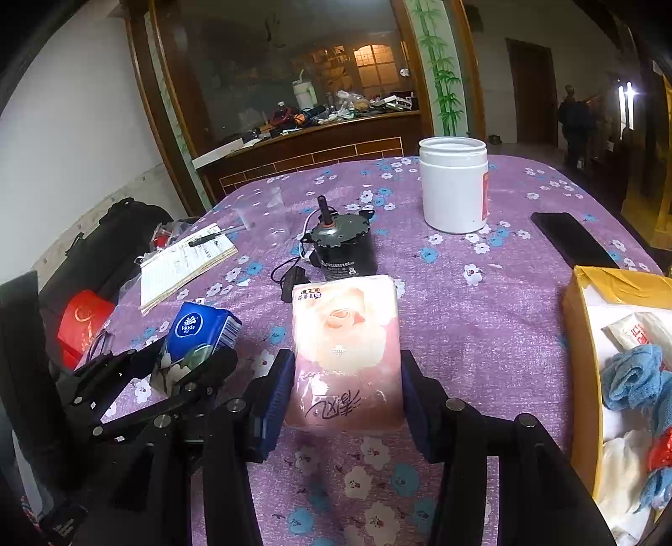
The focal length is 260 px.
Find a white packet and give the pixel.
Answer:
(639,330)

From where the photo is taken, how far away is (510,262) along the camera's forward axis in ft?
0.770

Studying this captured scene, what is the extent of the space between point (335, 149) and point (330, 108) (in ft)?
0.778

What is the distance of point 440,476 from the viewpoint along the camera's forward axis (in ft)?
0.376

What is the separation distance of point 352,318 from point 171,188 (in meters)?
1.919

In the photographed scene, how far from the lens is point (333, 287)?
0.132m

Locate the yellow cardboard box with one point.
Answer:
(582, 378)

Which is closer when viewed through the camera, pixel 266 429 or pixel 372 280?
pixel 266 429

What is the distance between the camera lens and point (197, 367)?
0.133 meters

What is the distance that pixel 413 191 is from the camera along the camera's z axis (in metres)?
0.408

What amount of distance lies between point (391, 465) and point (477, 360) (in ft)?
0.312

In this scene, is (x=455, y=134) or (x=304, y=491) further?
(x=455, y=134)

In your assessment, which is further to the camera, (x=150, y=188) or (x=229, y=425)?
(x=150, y=188)

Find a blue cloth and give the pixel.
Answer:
(634, 376)

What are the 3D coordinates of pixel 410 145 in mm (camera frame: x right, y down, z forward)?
(304, -647, 1008)

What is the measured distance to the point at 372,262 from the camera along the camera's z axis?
25.9 centimetres

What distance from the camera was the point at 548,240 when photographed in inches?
9.58

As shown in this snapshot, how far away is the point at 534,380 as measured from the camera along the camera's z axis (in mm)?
138

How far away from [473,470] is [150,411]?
133mm

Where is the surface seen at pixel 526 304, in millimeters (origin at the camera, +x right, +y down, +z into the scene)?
(161, 14, 184)
